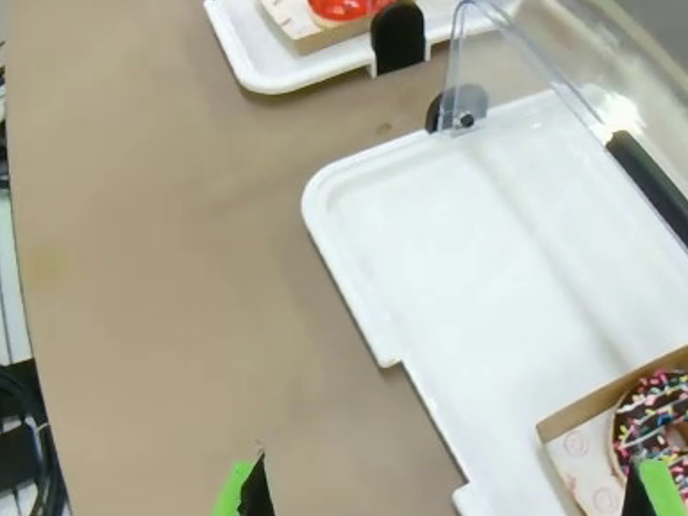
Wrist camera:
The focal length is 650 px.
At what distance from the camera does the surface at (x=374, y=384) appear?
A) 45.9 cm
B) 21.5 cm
A
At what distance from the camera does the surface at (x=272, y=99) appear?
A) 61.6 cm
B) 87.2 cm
A
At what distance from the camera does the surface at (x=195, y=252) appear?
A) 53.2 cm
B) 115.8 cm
A
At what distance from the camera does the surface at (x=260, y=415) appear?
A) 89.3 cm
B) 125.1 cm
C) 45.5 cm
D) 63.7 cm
C
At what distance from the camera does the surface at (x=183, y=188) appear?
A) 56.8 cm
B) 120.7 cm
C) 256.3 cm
A
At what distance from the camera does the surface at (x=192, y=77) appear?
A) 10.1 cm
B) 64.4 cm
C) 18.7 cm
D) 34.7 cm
B
